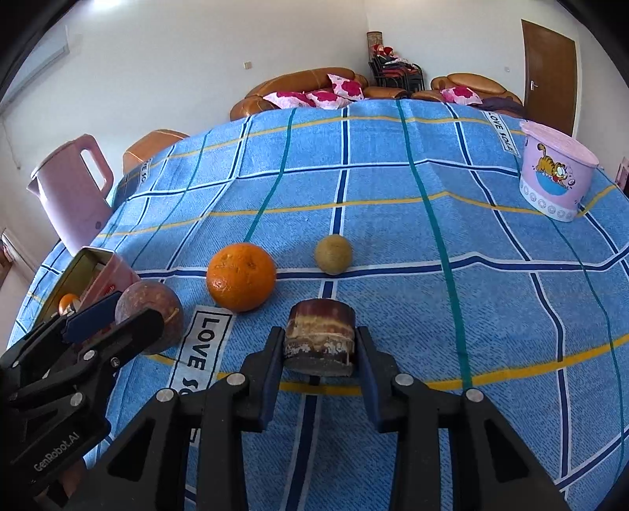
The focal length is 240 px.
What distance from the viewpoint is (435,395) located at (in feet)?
0.227

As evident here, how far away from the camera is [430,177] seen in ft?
0.694

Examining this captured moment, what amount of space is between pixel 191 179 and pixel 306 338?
1.086ft

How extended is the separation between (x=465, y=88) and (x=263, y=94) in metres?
2.470

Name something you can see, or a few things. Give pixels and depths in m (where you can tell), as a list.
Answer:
- orange (241, 276): 0.136 m
- small tan round fruit (333, 253): 0.151 m
- pink cartoon bucket (554, 173)

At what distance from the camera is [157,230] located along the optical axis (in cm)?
25.9

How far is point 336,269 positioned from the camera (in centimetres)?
15.3

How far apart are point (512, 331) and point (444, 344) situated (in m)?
0.045

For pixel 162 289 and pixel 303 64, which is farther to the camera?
pixel 303 64

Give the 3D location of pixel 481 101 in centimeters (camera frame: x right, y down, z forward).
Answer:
(199.7, -205.6, 185.9)

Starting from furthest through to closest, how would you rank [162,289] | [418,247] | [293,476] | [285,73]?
[285,73] → [418,247] → [162,289] → [293,476]

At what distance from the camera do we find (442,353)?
0.354ft

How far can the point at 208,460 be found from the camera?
41 millimetres

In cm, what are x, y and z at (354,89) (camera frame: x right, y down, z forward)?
(44.3, -214.2, 224.2)

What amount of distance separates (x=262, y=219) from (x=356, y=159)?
0.444ft

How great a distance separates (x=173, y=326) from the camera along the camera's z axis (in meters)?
0.123

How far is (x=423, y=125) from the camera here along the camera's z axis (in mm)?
249

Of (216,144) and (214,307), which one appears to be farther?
(216,144)
